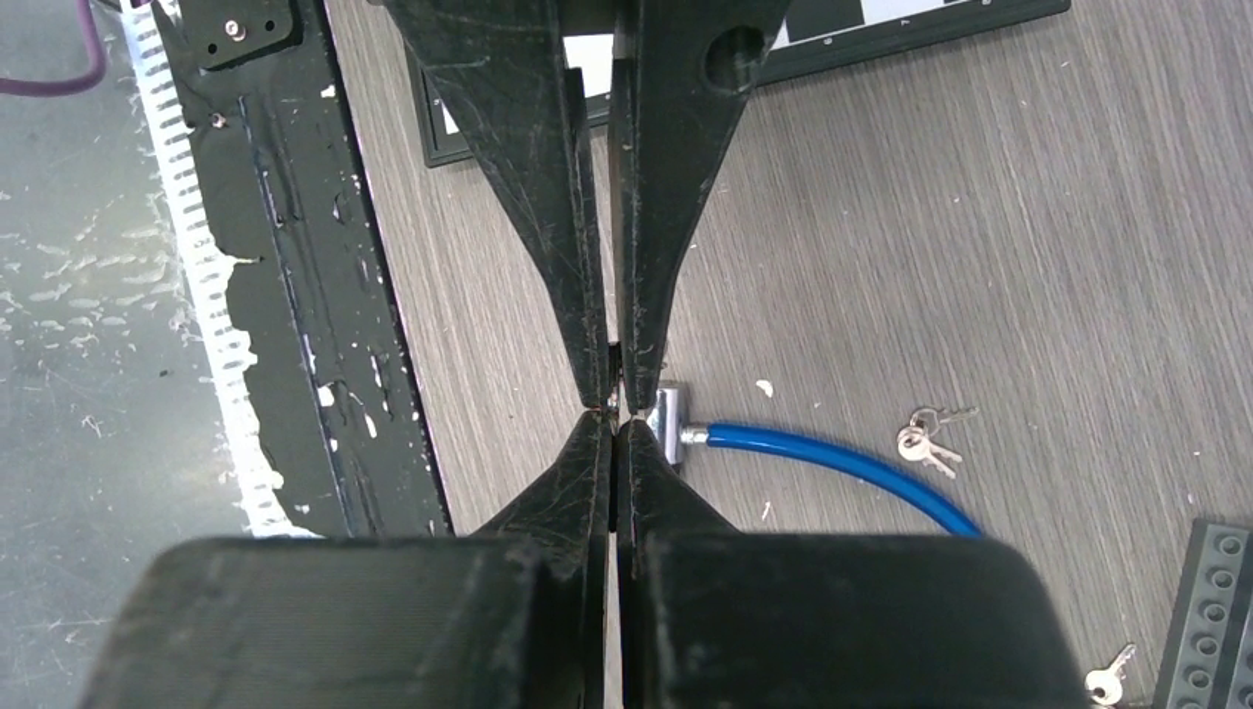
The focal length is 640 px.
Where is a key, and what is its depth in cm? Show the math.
Pixel: (915, 446)
Opposite edges: (899, 437), (959, 461)
Span in pixels = sqrt((959 - 899)^2 + (461 - 437)^2) = 65 px
Real span ≈ 3.2 cm
Depth = focal length * real span / span in pixels = 640 * 3.2 / 65 = 31.5 cm
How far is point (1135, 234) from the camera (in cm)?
30.0
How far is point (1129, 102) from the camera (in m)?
0.298
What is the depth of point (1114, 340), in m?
0.304
